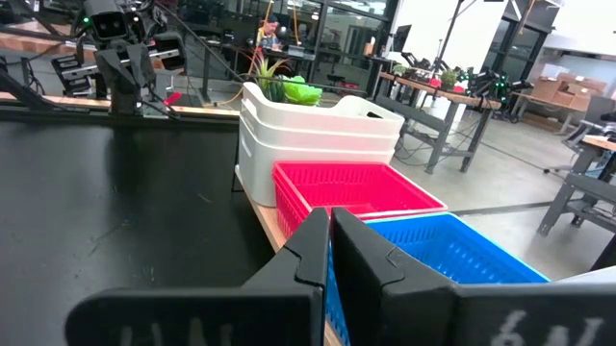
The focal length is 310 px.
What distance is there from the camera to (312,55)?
383.7 cm

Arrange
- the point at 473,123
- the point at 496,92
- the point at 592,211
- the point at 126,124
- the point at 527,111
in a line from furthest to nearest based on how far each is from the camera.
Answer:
the point at 527,111, the point at 473,123, the point at 496,92, the point at 592,211, the point at 126,124

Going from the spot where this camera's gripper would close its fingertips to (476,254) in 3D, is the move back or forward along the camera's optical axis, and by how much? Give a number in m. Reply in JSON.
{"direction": "forward", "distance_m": 0.186}

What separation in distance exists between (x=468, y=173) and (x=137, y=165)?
12.123ft

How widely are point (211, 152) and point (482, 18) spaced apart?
15.300ft

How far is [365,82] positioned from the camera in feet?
13.920

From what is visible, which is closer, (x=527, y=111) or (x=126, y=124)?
(x=126, y=124)

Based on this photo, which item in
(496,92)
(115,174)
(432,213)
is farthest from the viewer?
(496,92)

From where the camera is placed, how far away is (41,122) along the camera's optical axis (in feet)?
1.902

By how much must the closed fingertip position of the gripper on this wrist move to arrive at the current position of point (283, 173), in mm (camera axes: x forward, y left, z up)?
(235, 33, 19)

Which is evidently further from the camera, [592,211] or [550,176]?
[550,176]

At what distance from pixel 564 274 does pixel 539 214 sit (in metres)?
1.003

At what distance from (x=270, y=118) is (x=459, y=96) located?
3057 mm

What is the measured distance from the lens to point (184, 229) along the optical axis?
0.376 meters

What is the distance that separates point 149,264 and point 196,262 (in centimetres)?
4.5

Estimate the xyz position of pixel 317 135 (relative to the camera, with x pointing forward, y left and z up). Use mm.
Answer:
(369, -15, 45)

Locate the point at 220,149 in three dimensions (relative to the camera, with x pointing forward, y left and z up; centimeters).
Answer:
(62.6, 16.6, 4.8)

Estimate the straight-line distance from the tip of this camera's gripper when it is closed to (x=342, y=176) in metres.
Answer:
0.298

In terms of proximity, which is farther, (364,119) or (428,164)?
(428,164)

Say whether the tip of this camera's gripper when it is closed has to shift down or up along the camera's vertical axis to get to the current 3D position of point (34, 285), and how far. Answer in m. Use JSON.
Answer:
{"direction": "down", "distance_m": 0.078}

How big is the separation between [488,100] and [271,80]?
3.264 meters

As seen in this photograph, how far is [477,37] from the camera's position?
4078mm

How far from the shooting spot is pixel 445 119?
3.302 meters

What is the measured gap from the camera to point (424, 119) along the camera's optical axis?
3.421 meters

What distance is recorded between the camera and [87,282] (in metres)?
0.281

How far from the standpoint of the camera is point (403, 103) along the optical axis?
379.0 centimetres

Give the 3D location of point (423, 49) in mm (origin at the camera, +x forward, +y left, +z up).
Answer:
(4182, -1592, 1662)
